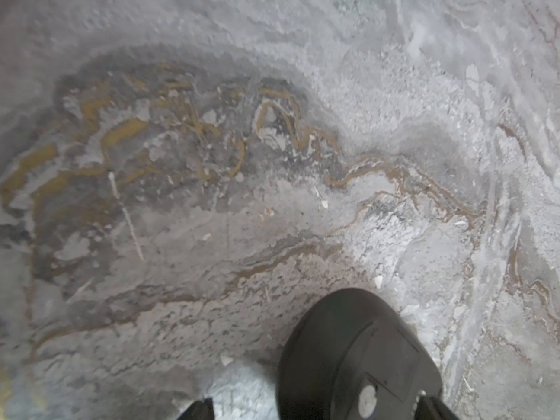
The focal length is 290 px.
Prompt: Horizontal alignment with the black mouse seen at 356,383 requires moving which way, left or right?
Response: right

